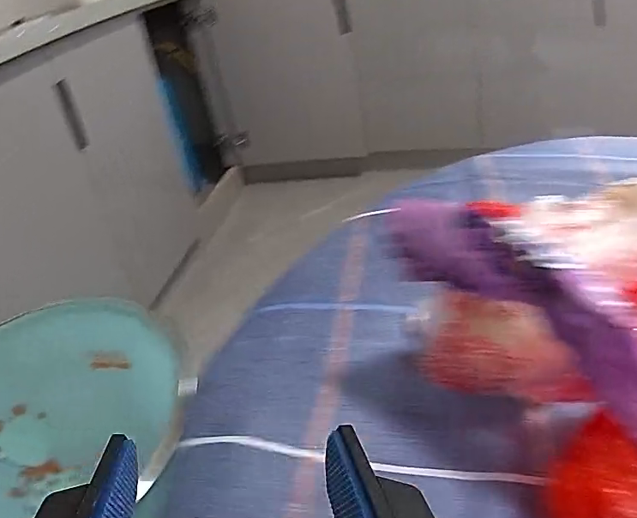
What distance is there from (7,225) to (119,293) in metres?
0.370

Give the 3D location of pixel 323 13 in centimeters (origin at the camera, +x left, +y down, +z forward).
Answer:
(-4.1, -76.5, 153.2)

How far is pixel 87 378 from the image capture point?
36.9 centimetres

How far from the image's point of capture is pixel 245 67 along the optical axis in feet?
5.482

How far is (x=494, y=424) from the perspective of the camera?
0.197 m

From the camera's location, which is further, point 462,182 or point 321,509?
point 462,182

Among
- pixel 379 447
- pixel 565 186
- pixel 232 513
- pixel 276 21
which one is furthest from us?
pixel 276 21

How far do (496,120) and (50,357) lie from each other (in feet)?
5.251

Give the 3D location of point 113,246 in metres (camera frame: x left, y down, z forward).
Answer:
(0.442, -0.032, 1.092)

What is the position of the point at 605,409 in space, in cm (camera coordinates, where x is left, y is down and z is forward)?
(-9.3, 4.4, 14.6)

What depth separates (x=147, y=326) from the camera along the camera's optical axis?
0.315 m

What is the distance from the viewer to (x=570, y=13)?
1378 millimetres

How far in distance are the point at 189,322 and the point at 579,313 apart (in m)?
1.223

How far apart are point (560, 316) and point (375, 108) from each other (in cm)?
163.0

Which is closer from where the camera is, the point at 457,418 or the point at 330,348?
the point at 457,418

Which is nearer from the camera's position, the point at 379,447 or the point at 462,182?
the point at 379,447

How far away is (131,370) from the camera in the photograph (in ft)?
1.177

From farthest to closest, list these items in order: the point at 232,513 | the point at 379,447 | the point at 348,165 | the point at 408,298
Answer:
1. the point at 348,165
2. the point at 408,298
3. the point at 379,447
4. the point at 232,513

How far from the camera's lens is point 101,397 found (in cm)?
37.5

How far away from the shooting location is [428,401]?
209 millimetres

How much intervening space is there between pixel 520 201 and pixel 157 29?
1641 mm

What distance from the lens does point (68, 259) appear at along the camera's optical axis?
0.941m

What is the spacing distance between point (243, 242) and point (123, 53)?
26.69 inches
